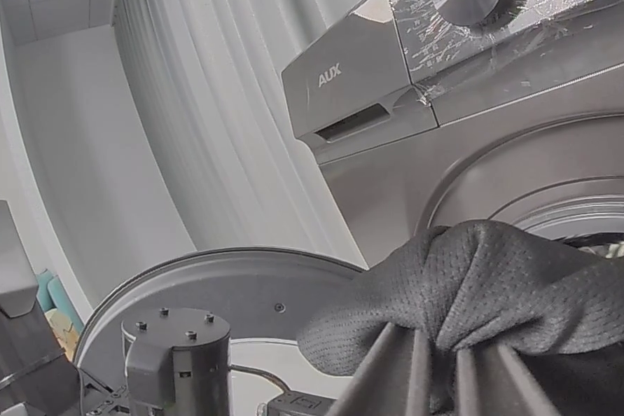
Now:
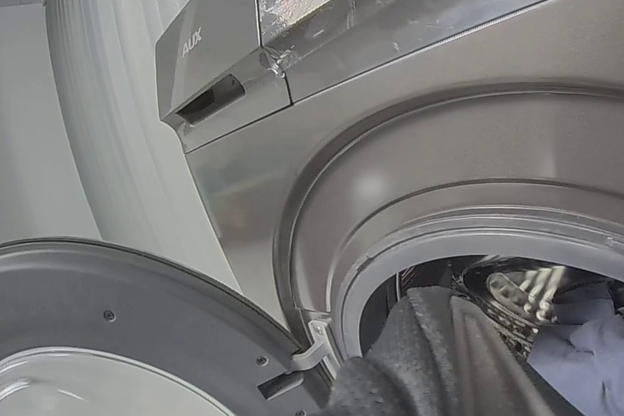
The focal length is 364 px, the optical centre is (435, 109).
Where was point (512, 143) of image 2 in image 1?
[620, 151]
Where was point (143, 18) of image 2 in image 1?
[219, 31]
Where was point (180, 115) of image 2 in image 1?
[318, 134]
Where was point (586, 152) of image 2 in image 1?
out of view
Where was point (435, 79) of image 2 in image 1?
[563, 108]
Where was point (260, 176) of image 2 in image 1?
[403, 181]
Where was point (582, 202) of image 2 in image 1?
out of view
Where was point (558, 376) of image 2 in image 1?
out of view
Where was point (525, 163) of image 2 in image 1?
out of view
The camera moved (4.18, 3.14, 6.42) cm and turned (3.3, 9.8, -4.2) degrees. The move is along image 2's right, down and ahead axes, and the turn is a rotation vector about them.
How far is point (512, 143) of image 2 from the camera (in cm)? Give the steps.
Match in image 1: (620, 151)
Lens distortion: too large to triangulate
Estimated depth ~ 16.8 cm
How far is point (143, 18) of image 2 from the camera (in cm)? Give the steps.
Match in image 1: (219, 31)
Lens distortion: too large to triangulate
Estimated depth ~ 129.0 cm
